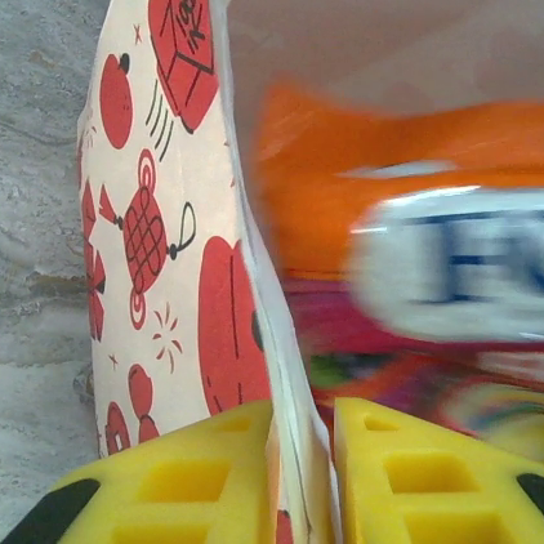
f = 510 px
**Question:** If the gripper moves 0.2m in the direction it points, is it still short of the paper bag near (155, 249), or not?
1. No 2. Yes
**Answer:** 1. No

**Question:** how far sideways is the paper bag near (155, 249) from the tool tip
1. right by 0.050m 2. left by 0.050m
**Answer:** 2. left by 0.050m

